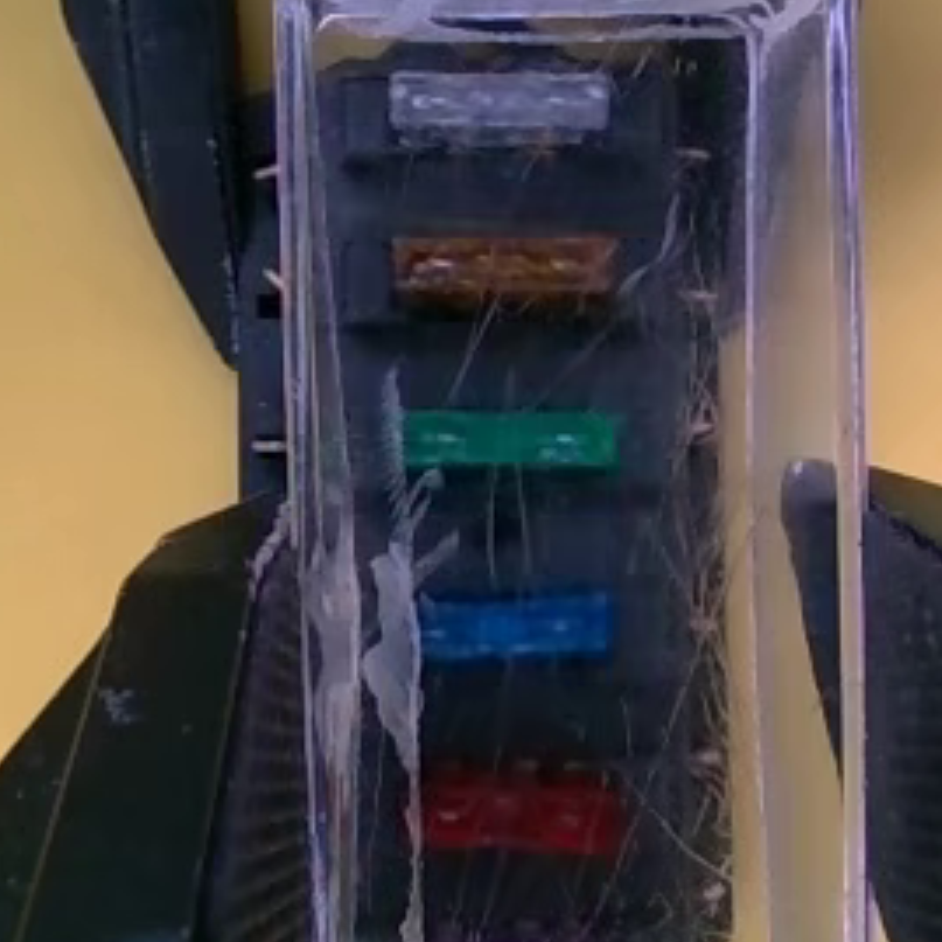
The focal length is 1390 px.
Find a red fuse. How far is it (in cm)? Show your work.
Position in the image: (474, 810)
Endpoints: (424, 811), (624, 817)
Span in pixels = √((624 − 424)² + (817 − 811)²) = 200 px
Real span ≈ 1.6 cm
Distance from the camera = focal length × real span ÷ span in pixels = 1390 × 1.6 ÷ 200 = 11.1 cm
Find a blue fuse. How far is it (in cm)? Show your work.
Position in the image: (551, 625)
Endpoints: (421, 630), (610, 624)
Span in pixels = √((610 − 421)² + (630 − 624)²) = 189 px
Real span ≈ 1.5 cm
Distance from the camera = focal length × real span ÷ span in pixels = 1390 × 1.5 ÷ 189 = 11.0 cm
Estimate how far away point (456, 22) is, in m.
0.099
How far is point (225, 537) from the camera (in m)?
0.087
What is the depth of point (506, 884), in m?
0.111
